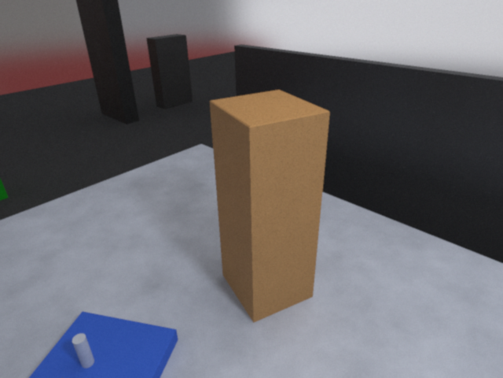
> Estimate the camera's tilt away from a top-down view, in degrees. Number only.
60
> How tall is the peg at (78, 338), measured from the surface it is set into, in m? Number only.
0.029
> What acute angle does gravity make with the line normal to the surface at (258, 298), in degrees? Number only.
90
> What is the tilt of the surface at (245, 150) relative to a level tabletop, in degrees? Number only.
90
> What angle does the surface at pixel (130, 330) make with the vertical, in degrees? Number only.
90
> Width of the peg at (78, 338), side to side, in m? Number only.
0.010
